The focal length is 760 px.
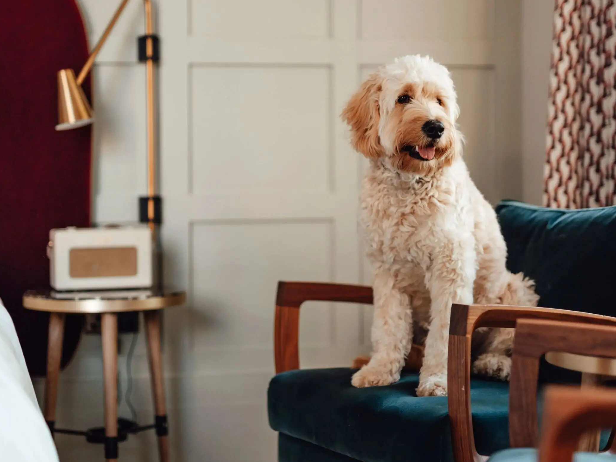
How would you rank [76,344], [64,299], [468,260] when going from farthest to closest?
[76,344]
[64,299]
[468,260]

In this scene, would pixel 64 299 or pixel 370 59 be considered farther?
pixel 370 59

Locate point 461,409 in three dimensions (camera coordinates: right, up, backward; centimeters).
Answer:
(30, -35, -148)

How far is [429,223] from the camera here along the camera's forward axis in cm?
187

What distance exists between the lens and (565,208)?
2.66 m

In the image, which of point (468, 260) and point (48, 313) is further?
point (48, 313)

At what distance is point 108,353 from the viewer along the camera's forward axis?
2.39m

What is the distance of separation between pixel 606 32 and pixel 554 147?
41cm

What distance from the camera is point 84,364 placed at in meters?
2.82

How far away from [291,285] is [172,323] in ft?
2.93

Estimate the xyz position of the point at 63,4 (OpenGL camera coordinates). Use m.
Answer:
(-0.89, 0.83, -2.76)

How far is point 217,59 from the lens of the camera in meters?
2.90

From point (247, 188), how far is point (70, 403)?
104cm

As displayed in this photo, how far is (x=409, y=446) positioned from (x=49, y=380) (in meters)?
1.46

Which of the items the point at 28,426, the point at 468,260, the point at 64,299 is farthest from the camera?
the point at 64,299

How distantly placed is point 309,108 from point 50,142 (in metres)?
0.99

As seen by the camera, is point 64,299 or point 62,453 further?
point 62,453

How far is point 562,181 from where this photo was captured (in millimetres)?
2664

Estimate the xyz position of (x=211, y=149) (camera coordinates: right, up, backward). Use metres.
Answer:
(-0.37, 0.31, -2.92)

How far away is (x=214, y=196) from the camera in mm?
2909

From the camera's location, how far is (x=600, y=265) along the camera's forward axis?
187cm

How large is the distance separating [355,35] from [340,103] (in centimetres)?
28

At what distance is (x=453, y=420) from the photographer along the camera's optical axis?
1496mm
